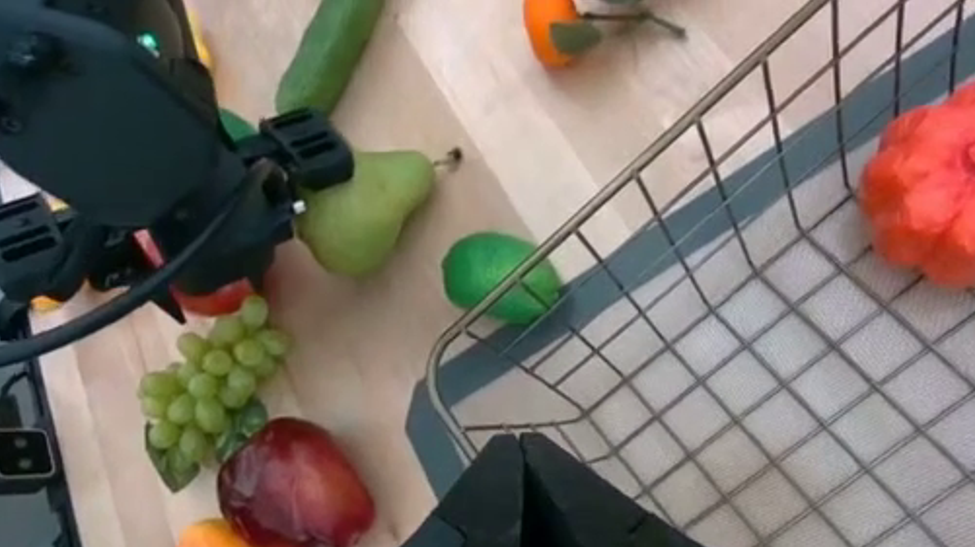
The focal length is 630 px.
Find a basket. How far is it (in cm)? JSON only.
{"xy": [816, 403], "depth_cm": 29.5}
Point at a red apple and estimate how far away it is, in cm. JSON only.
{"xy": [292, 495], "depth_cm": 33.6}
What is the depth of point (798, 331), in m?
0.304
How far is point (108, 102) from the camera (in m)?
0.187
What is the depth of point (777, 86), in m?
0.328
